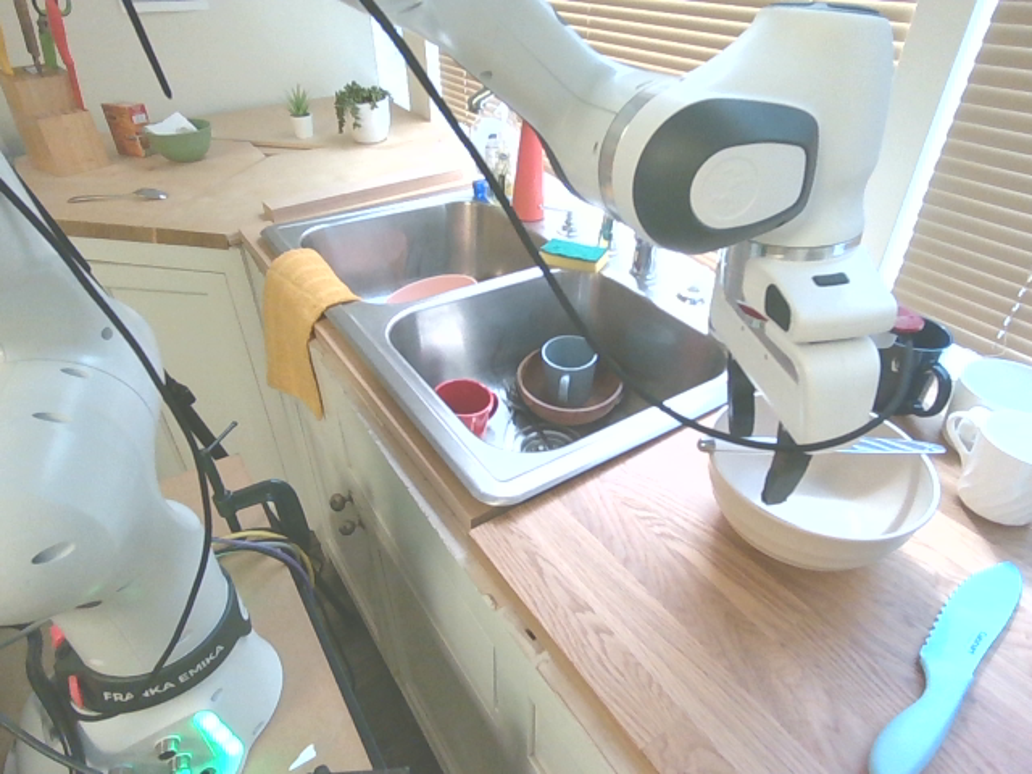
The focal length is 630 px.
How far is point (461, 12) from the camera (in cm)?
35.4
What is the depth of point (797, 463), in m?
0.475
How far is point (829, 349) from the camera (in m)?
0.387
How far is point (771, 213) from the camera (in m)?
0.355
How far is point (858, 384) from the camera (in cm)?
38.9
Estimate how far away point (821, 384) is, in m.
0.388
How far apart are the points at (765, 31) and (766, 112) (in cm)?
5.1
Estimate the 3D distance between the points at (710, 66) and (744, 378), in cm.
27.4
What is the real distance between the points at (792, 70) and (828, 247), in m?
0.110
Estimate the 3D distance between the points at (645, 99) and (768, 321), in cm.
16.6
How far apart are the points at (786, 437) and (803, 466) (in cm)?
3.6
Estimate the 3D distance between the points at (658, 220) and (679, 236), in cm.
1.6
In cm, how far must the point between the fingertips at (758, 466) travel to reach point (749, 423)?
4.4
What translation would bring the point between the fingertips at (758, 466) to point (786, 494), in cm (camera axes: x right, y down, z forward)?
0.3, 1.6, -4.9
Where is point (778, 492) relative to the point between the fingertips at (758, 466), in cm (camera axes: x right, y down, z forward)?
-0.5, 1.4, -5.1
